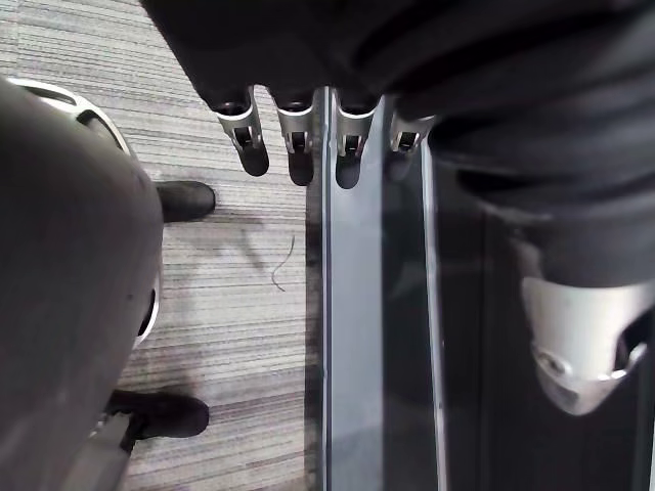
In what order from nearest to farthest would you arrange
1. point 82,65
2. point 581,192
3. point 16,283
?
point 581,192 → point 16,283 → point 82,65

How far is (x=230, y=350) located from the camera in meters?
0.578

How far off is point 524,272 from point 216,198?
551mm

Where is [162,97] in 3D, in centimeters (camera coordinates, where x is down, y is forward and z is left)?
(-26.4, 52.7, 29.4)

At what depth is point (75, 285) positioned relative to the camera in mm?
131

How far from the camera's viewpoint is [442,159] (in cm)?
8.3

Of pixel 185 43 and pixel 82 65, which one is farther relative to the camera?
pixel 82 65

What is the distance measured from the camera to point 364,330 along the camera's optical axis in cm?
51.6

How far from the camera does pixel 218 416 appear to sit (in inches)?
22.75

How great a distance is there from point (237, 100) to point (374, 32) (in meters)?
0.055

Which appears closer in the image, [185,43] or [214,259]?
[185,43]

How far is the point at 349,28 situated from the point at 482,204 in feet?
0.175

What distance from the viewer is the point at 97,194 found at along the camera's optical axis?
0.498 feet

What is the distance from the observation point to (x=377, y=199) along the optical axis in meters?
0.524

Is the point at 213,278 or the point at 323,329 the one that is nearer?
the point at 323,329

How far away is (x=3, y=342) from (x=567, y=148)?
162 mm

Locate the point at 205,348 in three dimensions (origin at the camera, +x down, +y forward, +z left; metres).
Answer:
(0.169, 0.562, 0.237)

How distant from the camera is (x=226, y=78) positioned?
0.080m

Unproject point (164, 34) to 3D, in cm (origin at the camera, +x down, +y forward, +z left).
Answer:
(-4.9, 6.9, 3.8)

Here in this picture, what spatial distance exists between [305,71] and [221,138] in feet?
1.810

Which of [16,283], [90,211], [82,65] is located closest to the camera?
[16,283]

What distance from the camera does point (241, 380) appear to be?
588 millimetres

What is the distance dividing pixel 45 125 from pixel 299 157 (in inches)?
4.33
